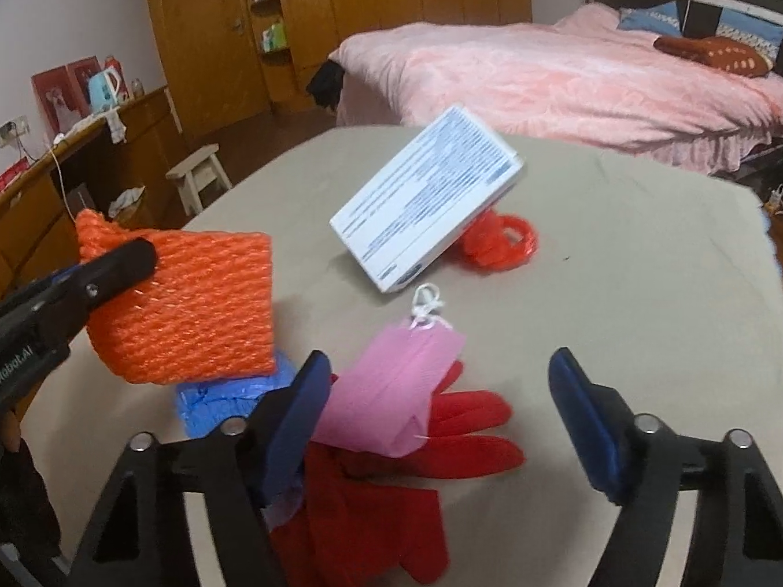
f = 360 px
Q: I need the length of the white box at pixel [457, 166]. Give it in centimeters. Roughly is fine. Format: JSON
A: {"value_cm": 10}
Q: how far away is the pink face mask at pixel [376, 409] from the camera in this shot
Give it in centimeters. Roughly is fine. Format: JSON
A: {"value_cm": 12}
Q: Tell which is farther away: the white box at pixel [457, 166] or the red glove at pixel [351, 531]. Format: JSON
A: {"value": "white box"}
